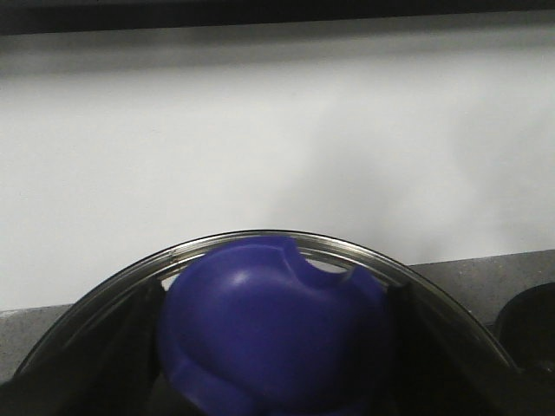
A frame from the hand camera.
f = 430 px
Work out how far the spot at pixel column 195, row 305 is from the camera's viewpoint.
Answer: About 11.0 centimeters
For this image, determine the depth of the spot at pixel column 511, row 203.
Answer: About 49.5 centimeters
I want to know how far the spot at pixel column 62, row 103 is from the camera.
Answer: About 36.3 centimeters
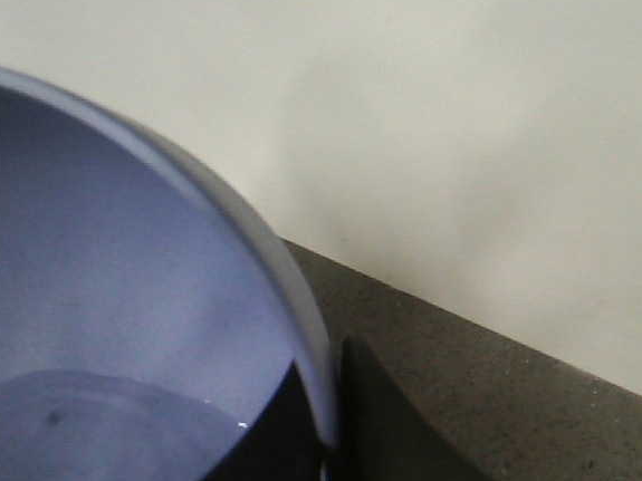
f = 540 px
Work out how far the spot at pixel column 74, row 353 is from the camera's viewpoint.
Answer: About 15.5 centimeters
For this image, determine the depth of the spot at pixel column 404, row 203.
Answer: About 36.6 centimeters
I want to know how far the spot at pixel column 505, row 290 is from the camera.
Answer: About 36.1 centimeters
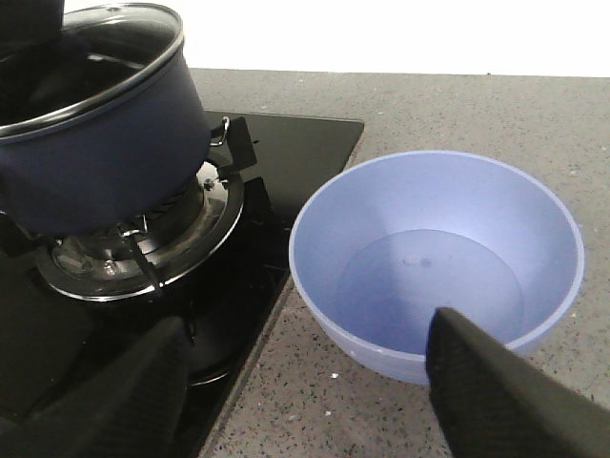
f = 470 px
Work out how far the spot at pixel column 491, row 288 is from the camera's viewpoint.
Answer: About 28.1 centimeters
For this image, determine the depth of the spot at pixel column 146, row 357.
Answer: About 9.4 centimeters
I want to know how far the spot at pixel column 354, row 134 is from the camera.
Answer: About 44.8 centimeters
